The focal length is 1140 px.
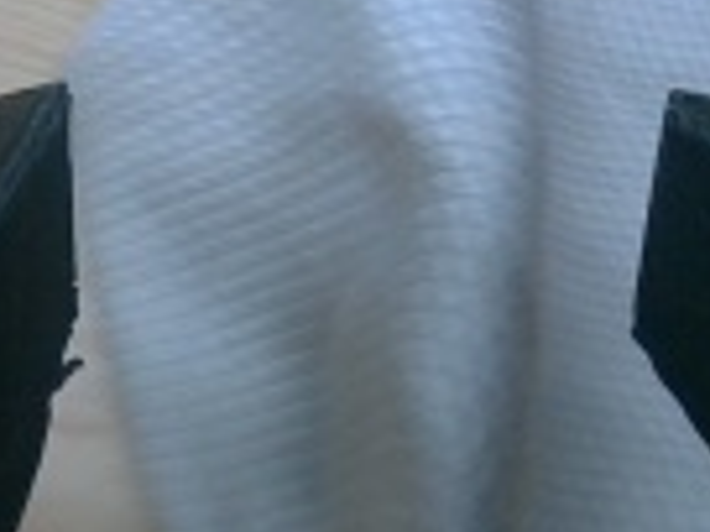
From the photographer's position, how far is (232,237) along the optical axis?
5.96 inches

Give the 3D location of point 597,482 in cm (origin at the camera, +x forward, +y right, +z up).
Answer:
(15.7, 3.1, -2.8)

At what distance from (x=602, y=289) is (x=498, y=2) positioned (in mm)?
67

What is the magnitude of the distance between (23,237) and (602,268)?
113 millimetres

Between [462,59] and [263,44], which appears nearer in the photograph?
[462,59]

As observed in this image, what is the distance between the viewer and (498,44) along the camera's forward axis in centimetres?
12.0

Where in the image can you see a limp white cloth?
(373, 284)

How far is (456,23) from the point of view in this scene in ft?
0.387

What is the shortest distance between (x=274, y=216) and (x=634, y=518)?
2.41 inches

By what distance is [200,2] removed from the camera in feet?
0.466

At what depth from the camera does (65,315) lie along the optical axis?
0.314 feet

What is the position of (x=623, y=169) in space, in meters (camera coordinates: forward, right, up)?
(0.188, 0.043, 0.016)

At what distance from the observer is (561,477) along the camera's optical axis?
158mm

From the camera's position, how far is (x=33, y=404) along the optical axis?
8.7 centimetres

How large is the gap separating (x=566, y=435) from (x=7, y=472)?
0.096 meters

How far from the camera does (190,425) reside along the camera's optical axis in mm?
153
